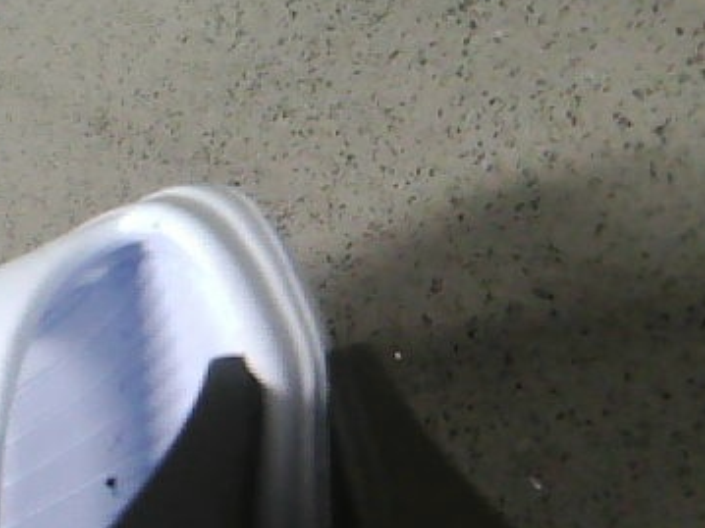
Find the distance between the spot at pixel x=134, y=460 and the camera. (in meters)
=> 0.163 meters
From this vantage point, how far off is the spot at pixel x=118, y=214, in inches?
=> 5.8 inches
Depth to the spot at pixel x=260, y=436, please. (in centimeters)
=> 9.5 centimeters
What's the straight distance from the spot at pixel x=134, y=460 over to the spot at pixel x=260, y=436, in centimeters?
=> 7.6 centimeters
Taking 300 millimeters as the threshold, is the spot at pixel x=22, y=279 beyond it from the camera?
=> no
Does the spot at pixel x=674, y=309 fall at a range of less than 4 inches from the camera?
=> no
